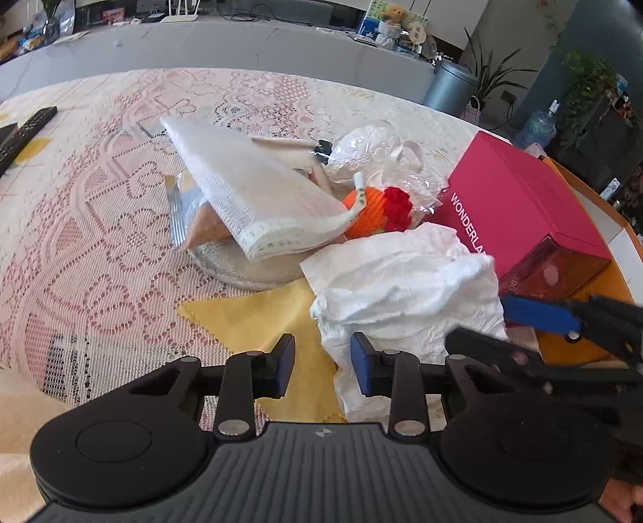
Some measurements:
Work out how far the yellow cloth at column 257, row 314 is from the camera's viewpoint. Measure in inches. Its depth is about 7.2 inches.
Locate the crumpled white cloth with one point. column 406, row 290
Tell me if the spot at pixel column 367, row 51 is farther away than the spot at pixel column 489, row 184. Yep
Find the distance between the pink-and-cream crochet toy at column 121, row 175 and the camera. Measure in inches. I can't spot any pink-and-cream crochet toy.
